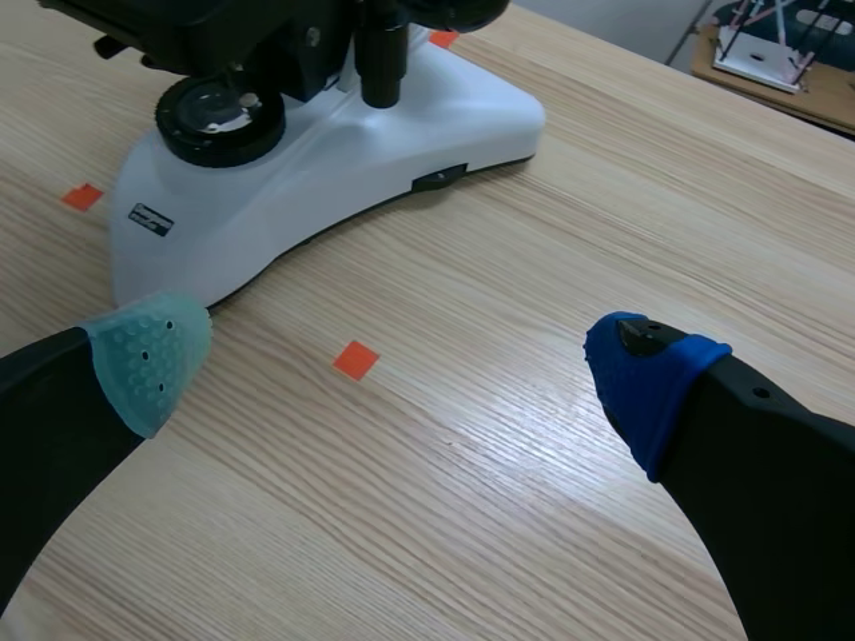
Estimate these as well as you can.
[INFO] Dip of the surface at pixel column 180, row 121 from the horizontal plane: 9°
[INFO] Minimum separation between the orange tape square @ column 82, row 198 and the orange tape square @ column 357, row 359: 0.195 m
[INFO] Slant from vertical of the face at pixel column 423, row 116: 67°
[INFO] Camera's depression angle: 60°
